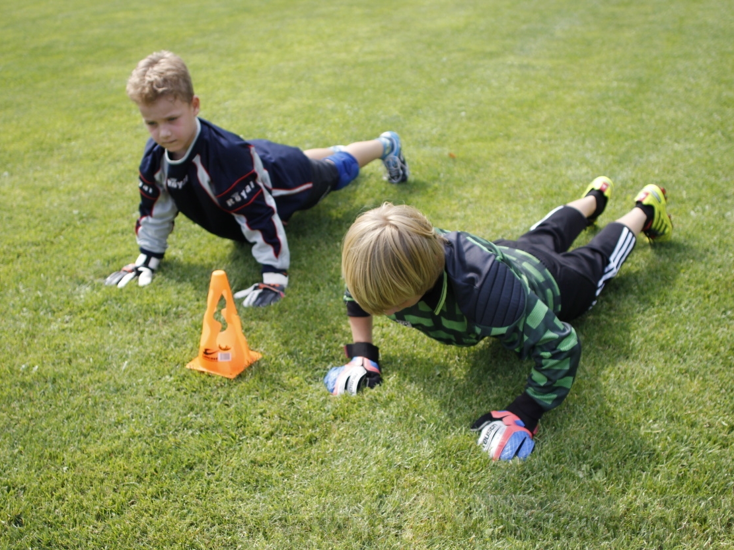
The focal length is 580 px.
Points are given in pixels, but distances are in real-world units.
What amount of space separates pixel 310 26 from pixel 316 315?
11.3 meters

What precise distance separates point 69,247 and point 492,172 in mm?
3925

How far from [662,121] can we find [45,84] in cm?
955

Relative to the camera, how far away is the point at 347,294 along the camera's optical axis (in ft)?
10.8

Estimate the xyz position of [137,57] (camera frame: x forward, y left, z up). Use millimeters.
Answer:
(11679, 4609, 4369)

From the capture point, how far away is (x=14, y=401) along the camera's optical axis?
3212 millimetres

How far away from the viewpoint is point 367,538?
2489 mm

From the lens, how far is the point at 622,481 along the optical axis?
266 cm

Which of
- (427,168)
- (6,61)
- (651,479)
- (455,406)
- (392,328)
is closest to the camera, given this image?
(651,479)

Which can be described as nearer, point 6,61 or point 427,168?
point 427,168

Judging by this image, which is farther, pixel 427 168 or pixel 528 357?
pixel 427 168

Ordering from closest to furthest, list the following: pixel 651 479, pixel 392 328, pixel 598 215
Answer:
pixel 651 479 < pixel 392 328 < pixel 598 215

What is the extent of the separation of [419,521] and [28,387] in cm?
235

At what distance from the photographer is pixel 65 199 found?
569 cm

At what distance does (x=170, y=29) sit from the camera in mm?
14059

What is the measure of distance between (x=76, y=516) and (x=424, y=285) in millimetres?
1852

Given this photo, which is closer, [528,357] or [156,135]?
[528,357]

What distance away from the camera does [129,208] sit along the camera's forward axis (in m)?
5.51

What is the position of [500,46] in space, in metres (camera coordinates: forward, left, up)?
(10.68, -2.42, 4.16)

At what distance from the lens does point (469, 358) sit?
3464mm

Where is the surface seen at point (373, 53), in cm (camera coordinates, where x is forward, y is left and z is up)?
(1102, -12, 418)

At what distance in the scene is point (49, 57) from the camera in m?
11.7

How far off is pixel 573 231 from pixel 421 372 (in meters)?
1.54
